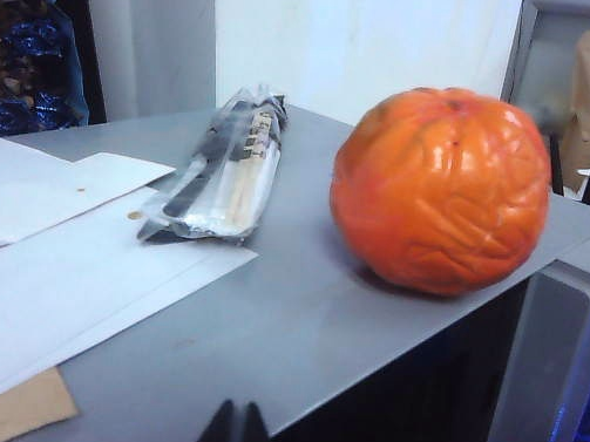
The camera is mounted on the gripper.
<question>which is deeper the surface at (52, 175) or the microwave roof at (317, 314)</question>
<answer>The surface at (52, 175) is further away.</answer>
<question>Give me the depth of the surface at (149, 93). No need to be exact.</question>
<answer>Estimated at 26 inches.</answer>
<question>What distance separates the surface at (477, 434) from the camera? No need to be exact.</question>
<answer>11 inches from the camera.</answer>
<question>How far off is the surface at (260, 184) from whoever took this picture? No need to be exact.</question>
<answer>10 inches, roughly.</answer>
<question>Depth reading at the surface at (164, 195)? No need to be exact.</question>
<answer>Somewhere near 10 inches.</answer>
<question>From where this photo was taken, how far away is the surface at (413, 174)? No need to be exact.</question>
<answer>I'd say 7 inches.</answer>
<question>From this vantage point, how far off is the surface at (242, 60)? No need to be exact.</question>
<answer>The depth is 22 inches.</answer>
